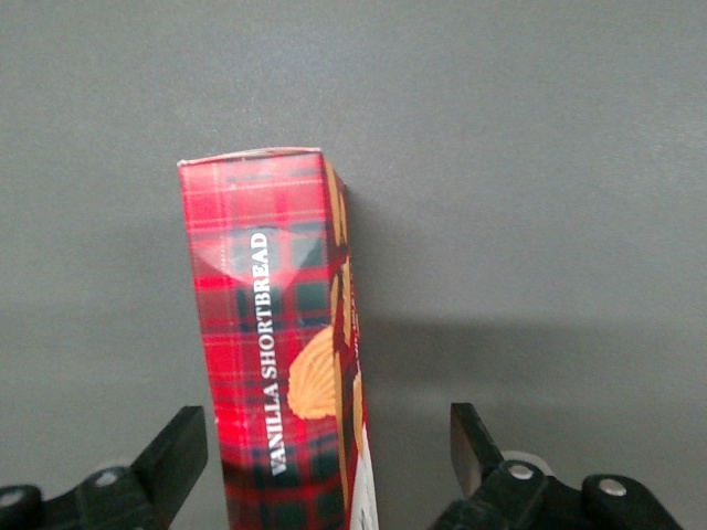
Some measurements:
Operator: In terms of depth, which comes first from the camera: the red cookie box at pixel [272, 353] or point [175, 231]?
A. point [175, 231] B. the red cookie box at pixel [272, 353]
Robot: B
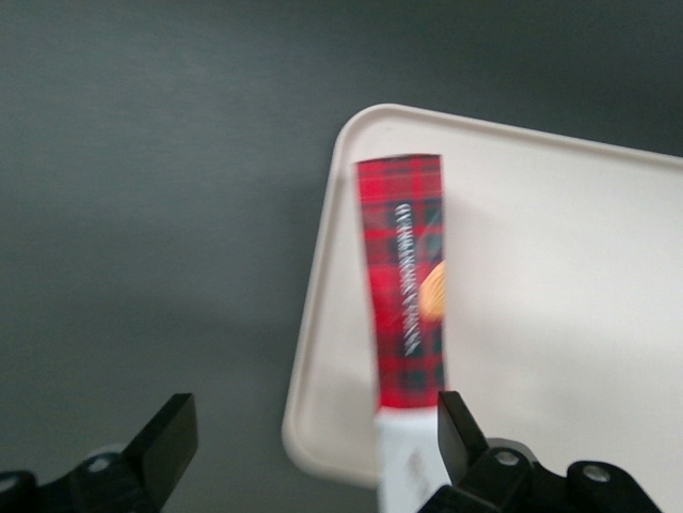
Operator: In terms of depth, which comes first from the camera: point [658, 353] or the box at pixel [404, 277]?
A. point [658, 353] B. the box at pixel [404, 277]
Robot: B
